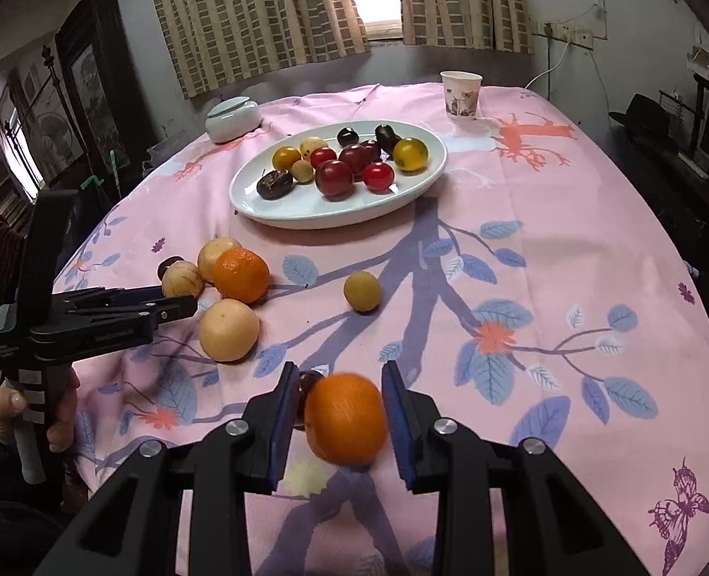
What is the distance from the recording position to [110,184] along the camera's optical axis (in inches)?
52.69

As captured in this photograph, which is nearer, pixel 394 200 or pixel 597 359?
pixel 597 359

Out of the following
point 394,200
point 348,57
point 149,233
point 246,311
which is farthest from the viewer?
point 348,57

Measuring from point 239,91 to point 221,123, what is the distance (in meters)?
0.855

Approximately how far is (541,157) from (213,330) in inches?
16.06

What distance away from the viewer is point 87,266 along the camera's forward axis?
13.85 inches

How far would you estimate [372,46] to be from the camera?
2.972 ft

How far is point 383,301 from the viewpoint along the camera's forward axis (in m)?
0.216

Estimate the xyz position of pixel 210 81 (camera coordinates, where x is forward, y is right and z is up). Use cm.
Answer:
(100.9, -63.6, 93.9)

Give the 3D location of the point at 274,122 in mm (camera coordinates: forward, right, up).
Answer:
(584, -175, 373)

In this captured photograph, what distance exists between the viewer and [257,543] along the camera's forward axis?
0.096 metres

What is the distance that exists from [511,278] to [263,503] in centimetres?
21.7

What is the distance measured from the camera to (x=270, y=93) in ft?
3.735

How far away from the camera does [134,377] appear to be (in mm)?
195

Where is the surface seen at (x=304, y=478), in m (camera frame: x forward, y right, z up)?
(0.136, -0.026, -0.102)

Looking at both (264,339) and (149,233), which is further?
(149,233)

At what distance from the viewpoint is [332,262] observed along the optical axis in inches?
9.96

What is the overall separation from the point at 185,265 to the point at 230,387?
12.9 centimetres

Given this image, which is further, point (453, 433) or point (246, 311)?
point (246, 311)

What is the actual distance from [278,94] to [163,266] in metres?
1.239

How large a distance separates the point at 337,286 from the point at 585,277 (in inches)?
7.92

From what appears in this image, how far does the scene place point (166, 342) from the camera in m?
0.220

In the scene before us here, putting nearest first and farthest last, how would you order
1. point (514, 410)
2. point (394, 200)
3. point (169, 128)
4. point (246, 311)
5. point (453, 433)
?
1. point (453, 433)
2. point (514, 410)
3. point (246, 311)
4. point (394, 200)
5. point (169, 128)
